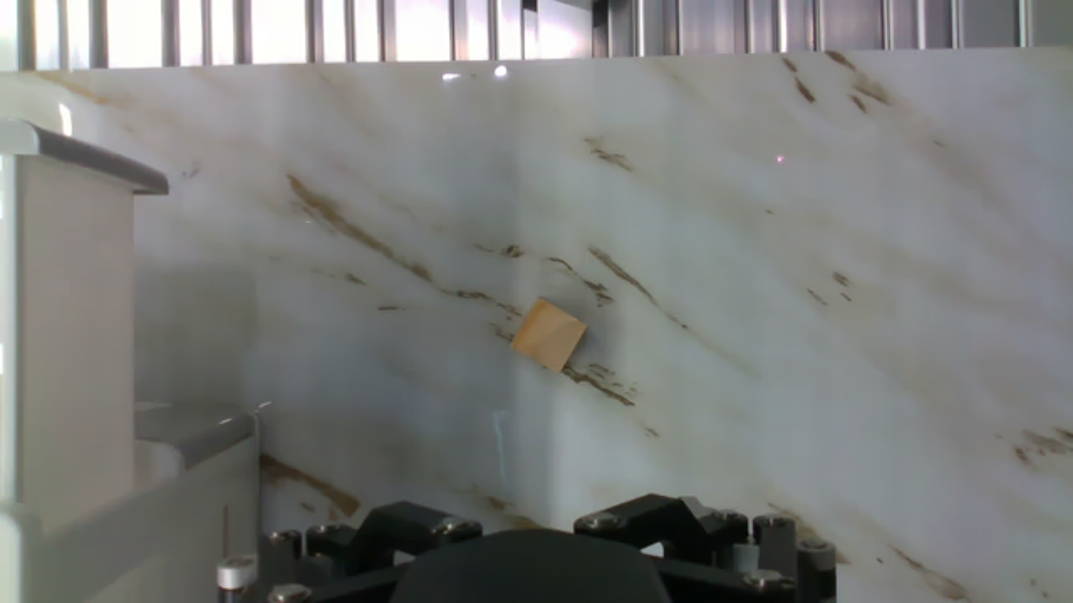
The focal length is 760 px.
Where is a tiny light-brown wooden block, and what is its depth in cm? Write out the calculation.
Position in the image: (549, 334)
Opposite edges: (534, 359), (563, 311)
Apparent size = sqrt((563 - 534)**2 + (359 - 311)**2) = 56 px
Actual size ~ 2.9 cm
Distance = focal length * actual size / apparent size = 760 * 2.9 / 56 = 39.4 cm
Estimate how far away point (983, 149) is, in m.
0.423
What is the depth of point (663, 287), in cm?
42.0
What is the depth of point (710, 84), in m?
0.421
